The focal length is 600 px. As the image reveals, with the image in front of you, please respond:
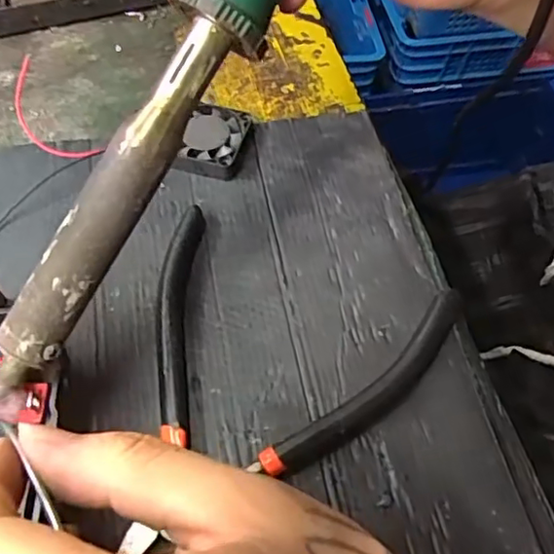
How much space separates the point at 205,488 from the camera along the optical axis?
0.146m

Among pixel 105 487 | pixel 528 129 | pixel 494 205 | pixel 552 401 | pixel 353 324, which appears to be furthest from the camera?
pixel 528 129

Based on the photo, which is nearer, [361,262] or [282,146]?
[361,262]

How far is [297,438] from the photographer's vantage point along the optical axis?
0.738 ft

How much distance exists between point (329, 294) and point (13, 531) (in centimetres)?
16.9

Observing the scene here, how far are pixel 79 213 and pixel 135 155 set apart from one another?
2.6 centimetres

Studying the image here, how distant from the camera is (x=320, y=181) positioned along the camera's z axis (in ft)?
0.957

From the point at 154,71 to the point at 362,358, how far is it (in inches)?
8.02

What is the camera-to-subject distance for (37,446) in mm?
150

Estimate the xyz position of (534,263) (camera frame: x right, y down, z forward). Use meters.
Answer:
(0.186, -0.010, 0.433)

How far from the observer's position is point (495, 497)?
0.224 meters

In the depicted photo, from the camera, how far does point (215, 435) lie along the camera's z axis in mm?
235

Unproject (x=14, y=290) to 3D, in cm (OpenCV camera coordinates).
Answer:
(-11.6, 0.6, 26.5)

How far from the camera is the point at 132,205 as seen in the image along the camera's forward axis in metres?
0.185

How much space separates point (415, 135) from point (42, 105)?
0.857m

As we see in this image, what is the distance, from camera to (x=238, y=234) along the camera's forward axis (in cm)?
27.9

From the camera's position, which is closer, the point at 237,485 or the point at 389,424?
the point at 237,485

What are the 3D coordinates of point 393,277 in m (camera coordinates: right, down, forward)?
(0.053, 0.000, 0.269)

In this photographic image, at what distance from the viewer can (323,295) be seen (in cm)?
26.4

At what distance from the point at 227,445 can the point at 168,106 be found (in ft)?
0.422

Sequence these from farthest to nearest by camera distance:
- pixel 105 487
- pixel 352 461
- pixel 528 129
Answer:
pixel 528 129 > pixel 352 461 > pixel 105 487

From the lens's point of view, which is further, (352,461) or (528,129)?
(528,129)

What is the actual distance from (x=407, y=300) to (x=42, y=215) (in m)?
0.173
